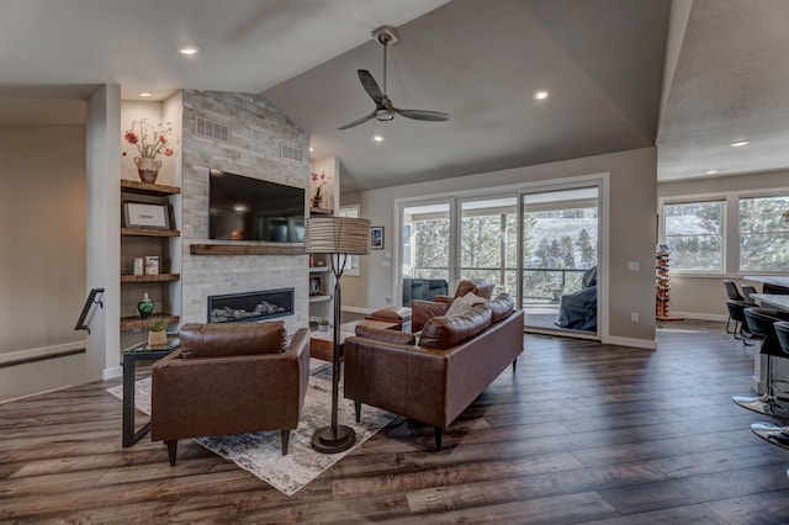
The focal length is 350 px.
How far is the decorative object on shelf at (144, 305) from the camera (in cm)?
376.2
